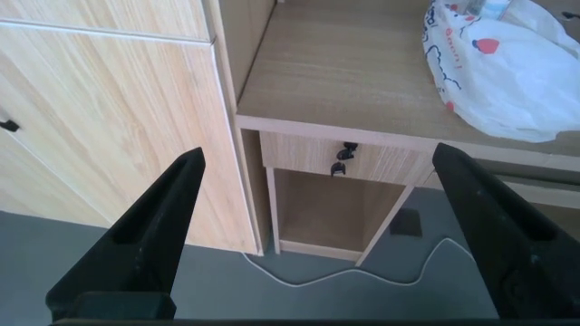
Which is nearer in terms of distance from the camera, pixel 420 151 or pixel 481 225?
pixel 481 225

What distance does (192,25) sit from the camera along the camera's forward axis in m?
0.343

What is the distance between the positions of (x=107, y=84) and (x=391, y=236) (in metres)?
1.004

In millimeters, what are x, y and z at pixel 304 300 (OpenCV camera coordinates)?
(46, 429, 996)

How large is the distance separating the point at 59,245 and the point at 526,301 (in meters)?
1.375

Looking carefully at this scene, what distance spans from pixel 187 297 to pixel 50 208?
1.660 ft

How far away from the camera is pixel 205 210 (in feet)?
2.470

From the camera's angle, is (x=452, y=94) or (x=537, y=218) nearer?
(x=537, y=218)

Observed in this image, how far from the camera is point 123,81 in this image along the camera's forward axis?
0.431 meters

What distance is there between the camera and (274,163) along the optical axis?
56.3 cm

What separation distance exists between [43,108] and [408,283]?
109.0 cm

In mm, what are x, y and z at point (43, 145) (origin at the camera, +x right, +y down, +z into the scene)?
(-502, -50, 612)

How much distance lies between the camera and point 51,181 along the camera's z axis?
0.752 metres

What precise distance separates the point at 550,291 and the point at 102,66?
49.9 centimetres

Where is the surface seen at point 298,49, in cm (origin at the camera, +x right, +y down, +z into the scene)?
(1.5, -21.6, 54.2)

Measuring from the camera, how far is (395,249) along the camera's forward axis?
1091mm

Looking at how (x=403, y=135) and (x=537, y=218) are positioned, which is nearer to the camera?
(x=537, y=218)

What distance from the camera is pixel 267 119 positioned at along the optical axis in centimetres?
44.7

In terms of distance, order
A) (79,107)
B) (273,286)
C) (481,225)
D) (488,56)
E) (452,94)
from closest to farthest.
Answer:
(481,225) → (488,56) → (452,94) → (79,107) → (273,286)

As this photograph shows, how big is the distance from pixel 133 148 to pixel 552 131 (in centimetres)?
66.3

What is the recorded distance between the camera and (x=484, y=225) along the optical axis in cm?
9.8

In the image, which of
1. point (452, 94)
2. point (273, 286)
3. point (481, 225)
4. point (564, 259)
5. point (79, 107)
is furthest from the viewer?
point (273, 286)

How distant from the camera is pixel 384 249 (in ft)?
3.578
